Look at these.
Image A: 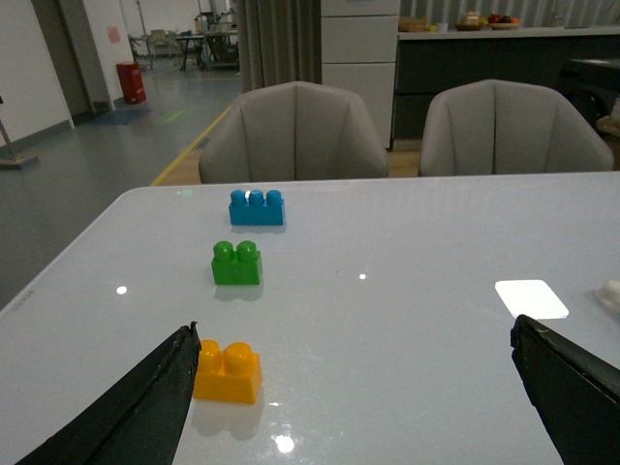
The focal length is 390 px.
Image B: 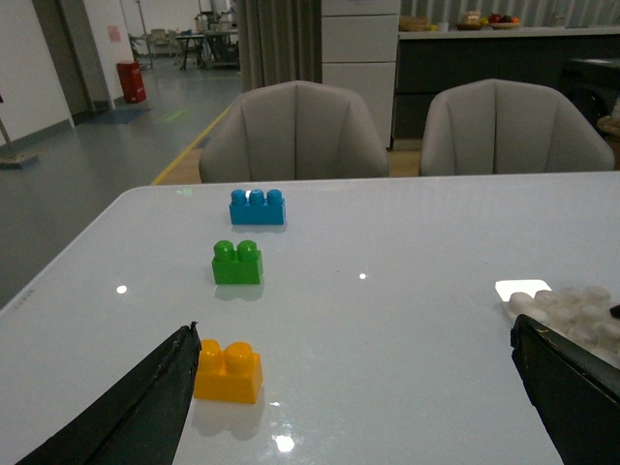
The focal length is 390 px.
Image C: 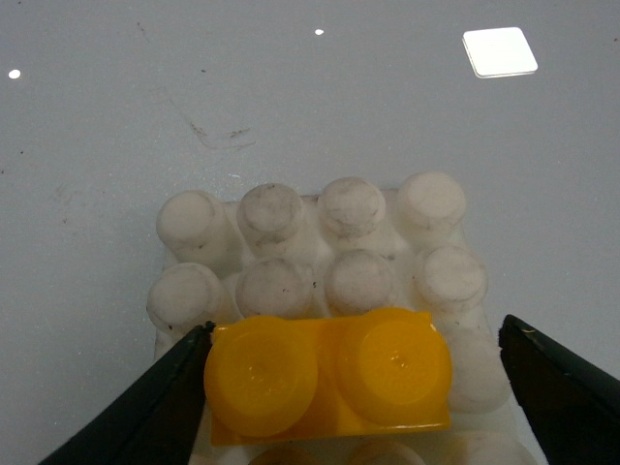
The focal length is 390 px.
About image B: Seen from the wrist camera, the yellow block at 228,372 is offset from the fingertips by 0.09 metres to the left.
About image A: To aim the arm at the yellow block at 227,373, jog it 0.09 metres to the left and 0.22 metres down.
